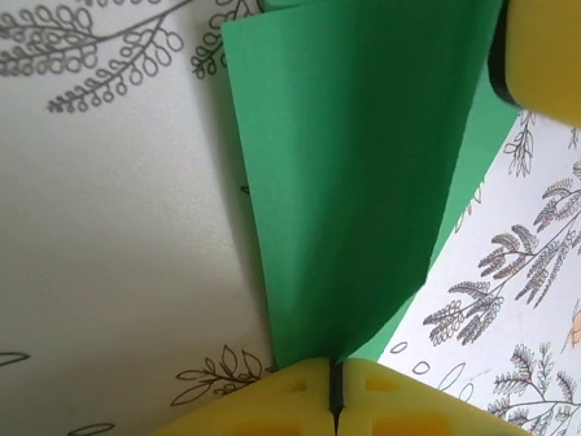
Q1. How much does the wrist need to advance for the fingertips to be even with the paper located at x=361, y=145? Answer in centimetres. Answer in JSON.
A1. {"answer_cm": 0.5}

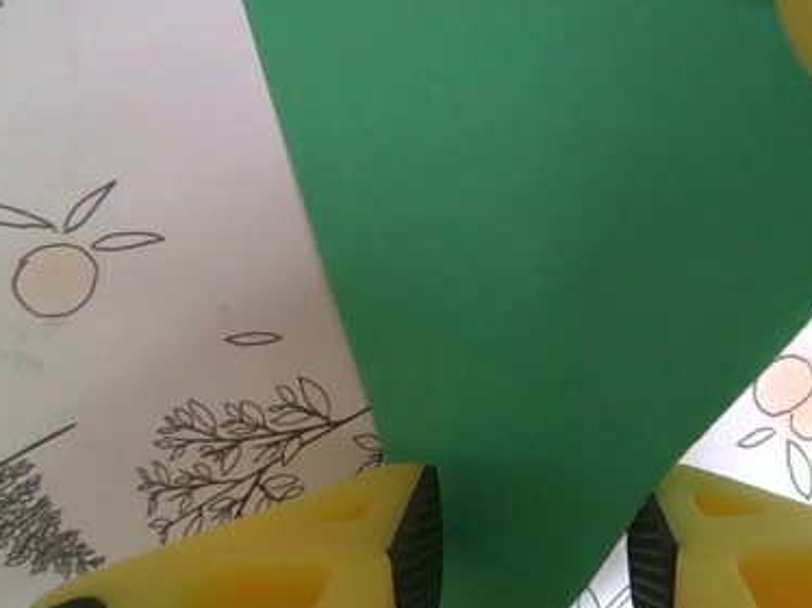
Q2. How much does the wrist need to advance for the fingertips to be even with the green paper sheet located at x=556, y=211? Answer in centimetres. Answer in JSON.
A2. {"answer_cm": 1.5}

